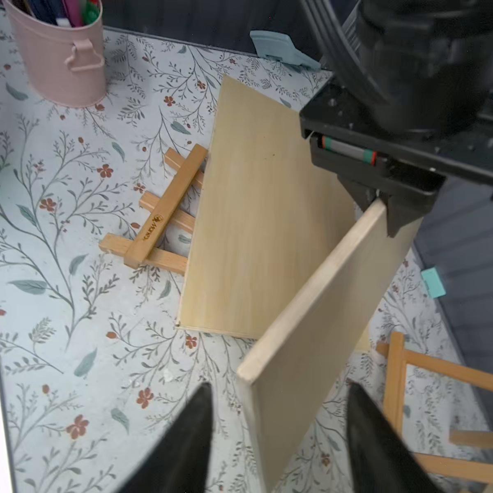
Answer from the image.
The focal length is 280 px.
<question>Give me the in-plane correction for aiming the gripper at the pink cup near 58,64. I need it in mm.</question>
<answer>left: 270 mm / up: 118 mm</answer>
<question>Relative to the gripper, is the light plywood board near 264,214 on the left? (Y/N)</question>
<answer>Y</answer>
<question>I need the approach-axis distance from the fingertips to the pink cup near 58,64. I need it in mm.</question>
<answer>317 mm</answer>
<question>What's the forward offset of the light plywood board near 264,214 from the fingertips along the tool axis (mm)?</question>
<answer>348 mm</answer>
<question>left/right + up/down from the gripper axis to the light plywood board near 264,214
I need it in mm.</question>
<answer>left: 34 mm / down: 71 mm</answer>
